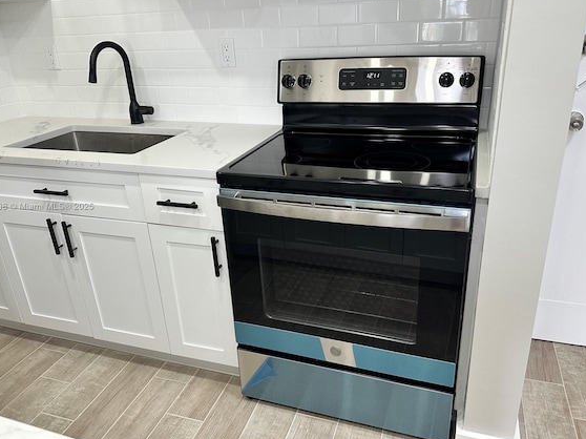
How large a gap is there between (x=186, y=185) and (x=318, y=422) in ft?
3.11

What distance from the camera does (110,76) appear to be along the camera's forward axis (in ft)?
7.56

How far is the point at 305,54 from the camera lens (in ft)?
6.34

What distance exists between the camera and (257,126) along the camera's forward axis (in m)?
2.10

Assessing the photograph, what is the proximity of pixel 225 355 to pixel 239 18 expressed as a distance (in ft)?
4.35

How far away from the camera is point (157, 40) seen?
215 centimetres

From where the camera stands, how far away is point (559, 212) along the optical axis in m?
1.92

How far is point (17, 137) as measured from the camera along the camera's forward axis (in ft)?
7.04

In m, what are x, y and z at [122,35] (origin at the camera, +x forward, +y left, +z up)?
(2.19, 0.76, 0.82)

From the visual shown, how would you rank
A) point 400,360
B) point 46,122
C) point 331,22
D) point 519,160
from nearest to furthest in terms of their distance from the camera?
1. point 519,160
2. point 400,360
3. point 331,22
4. point 46,122

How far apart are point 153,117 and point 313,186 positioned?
47.3 inches

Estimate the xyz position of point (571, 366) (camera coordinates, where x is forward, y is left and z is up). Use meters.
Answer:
(1.99, -1.11, -0.58)

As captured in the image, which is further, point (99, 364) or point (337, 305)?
point (99, 364)

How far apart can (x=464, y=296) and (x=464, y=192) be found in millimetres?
348

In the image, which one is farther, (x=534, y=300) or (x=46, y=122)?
(x=46, y=122)

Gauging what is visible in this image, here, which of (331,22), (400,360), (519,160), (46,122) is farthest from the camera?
(46,122)

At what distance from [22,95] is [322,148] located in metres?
1.72

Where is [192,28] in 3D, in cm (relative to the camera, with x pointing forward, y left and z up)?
(207, 42, 80)

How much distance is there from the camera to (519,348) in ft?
4.57

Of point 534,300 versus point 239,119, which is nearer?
point 534,300

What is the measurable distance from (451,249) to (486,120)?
2.24 feet

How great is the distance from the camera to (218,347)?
1885 millimetres

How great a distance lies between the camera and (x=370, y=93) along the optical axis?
1786mm
